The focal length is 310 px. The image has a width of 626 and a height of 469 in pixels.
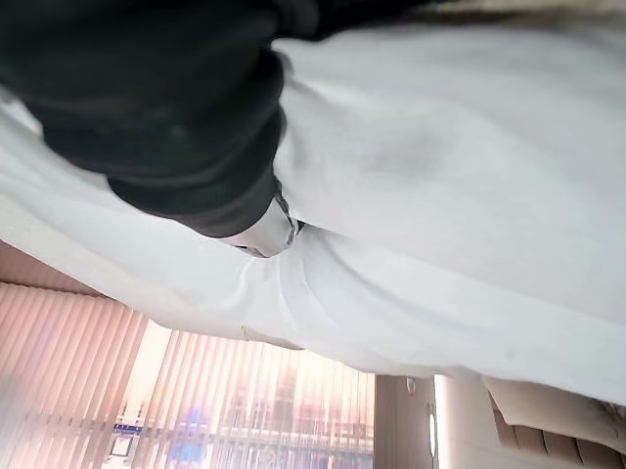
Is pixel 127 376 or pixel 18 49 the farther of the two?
pixel 127 376

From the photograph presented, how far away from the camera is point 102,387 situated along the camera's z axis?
1652 mm

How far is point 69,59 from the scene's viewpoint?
3.94 inches

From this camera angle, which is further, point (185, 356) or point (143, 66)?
point (185, 356)

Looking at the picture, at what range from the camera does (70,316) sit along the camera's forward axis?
1.729 m

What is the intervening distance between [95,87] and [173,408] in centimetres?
193.0

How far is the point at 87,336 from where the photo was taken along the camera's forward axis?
1714 mm

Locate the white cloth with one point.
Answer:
[440, 195]

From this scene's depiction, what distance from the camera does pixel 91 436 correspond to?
5.160ft

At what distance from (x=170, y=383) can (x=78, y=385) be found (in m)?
0.457

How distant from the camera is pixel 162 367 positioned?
1.741m

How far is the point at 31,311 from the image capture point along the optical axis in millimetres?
1692

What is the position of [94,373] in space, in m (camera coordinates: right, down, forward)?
(-1.090, 0.670, 1.664)

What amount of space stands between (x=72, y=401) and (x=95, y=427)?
0.593ft

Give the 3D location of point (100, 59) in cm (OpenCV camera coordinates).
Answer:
(-6.5, -6.2, 10.2)

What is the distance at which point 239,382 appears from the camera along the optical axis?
1794 mm

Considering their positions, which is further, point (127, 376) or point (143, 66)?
point (127, 376)

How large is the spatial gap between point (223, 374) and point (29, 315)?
1098 mm
